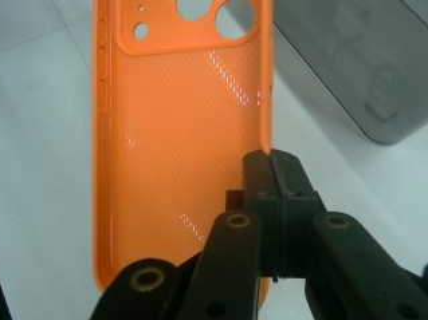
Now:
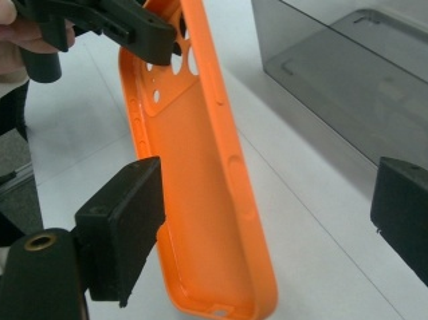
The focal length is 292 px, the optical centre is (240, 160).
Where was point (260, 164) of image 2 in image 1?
hidden
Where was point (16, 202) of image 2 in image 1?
out of view
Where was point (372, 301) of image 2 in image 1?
hidden
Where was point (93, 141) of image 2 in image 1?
[16, 27]
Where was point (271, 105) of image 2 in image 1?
[242, 19]
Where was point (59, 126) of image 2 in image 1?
out of view
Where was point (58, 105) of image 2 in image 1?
out of view
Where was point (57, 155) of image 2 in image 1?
out of view
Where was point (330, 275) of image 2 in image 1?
hidden
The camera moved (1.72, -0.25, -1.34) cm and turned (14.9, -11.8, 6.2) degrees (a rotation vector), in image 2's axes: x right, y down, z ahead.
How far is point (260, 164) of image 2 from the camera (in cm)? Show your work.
Same point in image 1: hidden, so can't triangulate
Estimated depth ≈ 26.0 cm
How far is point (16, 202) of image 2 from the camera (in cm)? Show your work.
Same point in image 1: out of view, so can't triangulate
Estimated depth ≈ 125.8 cm
